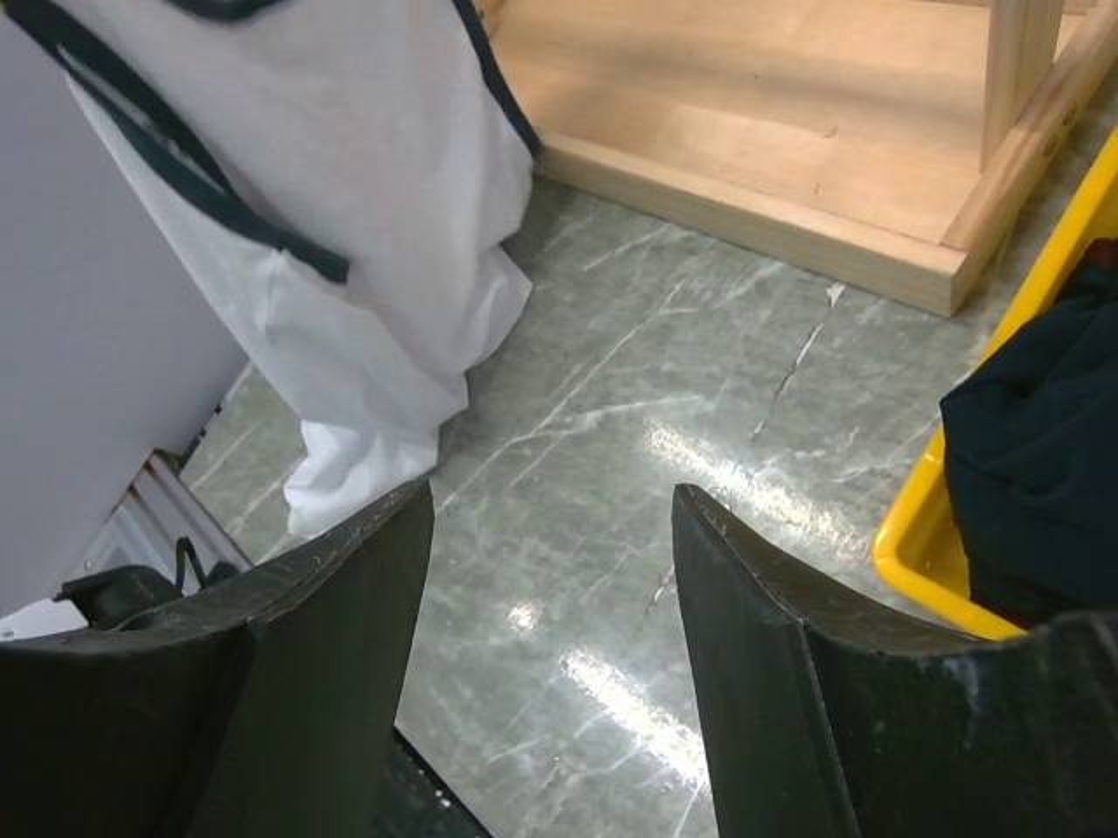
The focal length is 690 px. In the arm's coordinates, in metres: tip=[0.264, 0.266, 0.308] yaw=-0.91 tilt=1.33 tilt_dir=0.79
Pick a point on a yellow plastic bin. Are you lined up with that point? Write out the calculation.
Yellow plastic bin: pixel (917, 549)
Spot straight below the gripper: (806, 637)
Gap right in the image ≈ 0.067 m
Gap up in the image ≈ 0.035 m
Image right, in the arm's axes = (cos(yaw), sin(yaw)) = (cos(-0.91), sin(-0.91)) = (0.614, -0.790)
Image up, in the arm's axes = (-sin(yaw), cos(yaw)) = (0.790, 0.614)
Move = gap right × image right + gap up × image up = 0.067 × (0.614, -0.790) + 0.035 × (0.790, 0.614) = (0.069, -0.031) m
Goal = tip + move = (0.264, 0.266) + (0.069, -0.031) = (0.333, 0.235) m
Length of the move = √(0.069² + (-0.031)²) = 0.076 m
Lined up (within 0.02 m)? 0.076 ≥ 0.02, so no
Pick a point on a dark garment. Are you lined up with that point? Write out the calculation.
Dark garment: pixel (1031, 426)
Spot straight below the gripper: (806, 637)
Gap right in the image ≈ 0.121 m
Gap up in the image ≈ 0.073 m
Image right, in the arm's axes = (cos(yaw), sin(yaw)) = (cos(-0.91), sin(-0.91)) = (0.614, -0.790)
Image up, in the arm's axes = (-sin(yaw), cos(yaw)) = (0.790, 0.614)
Move = gap right × image right + gap up × image up = 0.121 × (0.614, -0.790) + 0.073 × (0.790, 0.614) = (0.132, -0.051) m
Goal = tip + move = (0.264, 0.266) + (0.132, -0.051) = (0.396, 0.215) m
Length of the move = √(0.132² + (-0.051)²) = 0.142 m
Lined up (within 0.02 m)? 0.142 ≥ 0.02, so no
